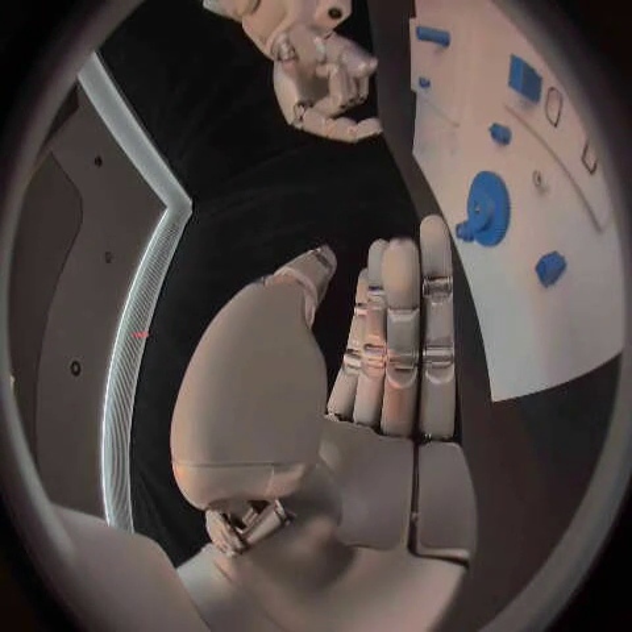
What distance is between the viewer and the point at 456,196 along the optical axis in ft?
0.58

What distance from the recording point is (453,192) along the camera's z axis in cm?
18.0
